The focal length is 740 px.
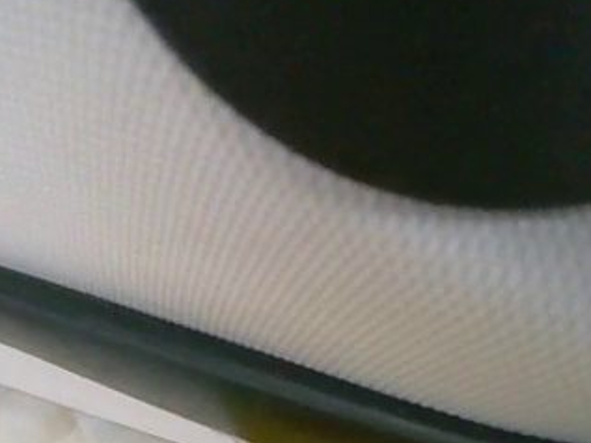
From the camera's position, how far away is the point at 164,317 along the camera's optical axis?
7.3cm

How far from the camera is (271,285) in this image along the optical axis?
0.201 feet

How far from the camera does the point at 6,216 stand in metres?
0.073

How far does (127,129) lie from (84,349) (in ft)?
0.110

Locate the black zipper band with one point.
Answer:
[86, 347]

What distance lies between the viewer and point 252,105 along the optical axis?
5.0 centimetres

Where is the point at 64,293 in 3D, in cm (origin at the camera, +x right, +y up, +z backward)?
(-2.5, -0.8, -7.8)

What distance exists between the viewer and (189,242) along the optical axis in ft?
0.206

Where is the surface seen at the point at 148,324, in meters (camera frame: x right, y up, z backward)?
(-0.015, -0.010, -0.074)

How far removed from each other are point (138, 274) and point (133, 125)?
0.019 metres

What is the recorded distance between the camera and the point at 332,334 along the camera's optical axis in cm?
6.2

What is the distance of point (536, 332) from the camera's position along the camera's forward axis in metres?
0.053

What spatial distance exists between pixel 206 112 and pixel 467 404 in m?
0.032

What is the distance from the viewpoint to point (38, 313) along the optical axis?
7.9cm
